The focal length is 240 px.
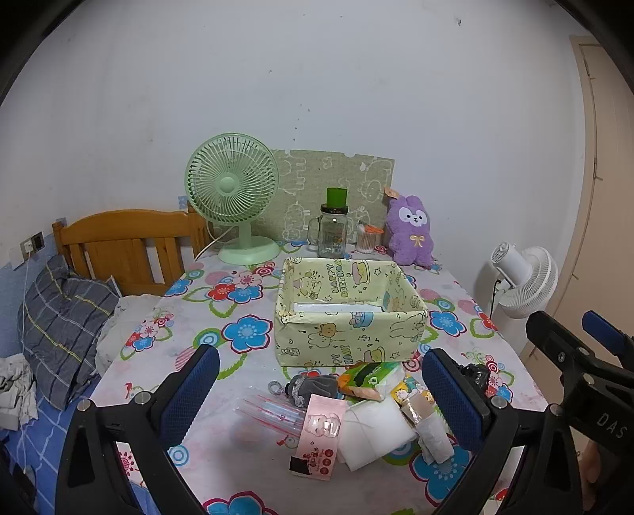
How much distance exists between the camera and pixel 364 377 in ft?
0.864

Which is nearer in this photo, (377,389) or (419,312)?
(377,389)

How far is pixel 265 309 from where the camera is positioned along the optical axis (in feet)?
1.451

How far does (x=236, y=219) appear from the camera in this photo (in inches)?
20.79

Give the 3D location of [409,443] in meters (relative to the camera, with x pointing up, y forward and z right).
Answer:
(-0.193, 0.222, 0.106)

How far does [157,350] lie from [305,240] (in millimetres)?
553

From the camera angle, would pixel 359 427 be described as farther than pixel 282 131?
No

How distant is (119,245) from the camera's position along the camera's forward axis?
27.97 inches

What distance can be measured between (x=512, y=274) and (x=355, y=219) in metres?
0.588

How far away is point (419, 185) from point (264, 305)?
0.595 meters

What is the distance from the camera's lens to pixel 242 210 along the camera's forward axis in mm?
507

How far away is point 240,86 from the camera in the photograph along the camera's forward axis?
52.9 cm

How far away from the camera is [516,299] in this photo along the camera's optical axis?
25.20 inches

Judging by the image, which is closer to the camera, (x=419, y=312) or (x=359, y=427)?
(x=359, y=427)

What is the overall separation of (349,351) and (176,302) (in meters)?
0.359

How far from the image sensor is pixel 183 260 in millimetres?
780

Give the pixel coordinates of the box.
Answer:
[351, 313]

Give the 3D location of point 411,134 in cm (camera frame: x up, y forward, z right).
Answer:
(43.6, 61.6, 28.4)
